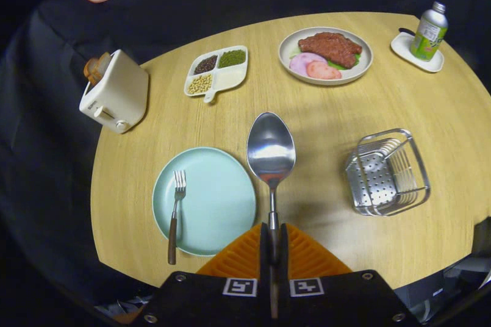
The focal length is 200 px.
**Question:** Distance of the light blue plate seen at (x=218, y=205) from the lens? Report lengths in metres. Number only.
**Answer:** 0.312

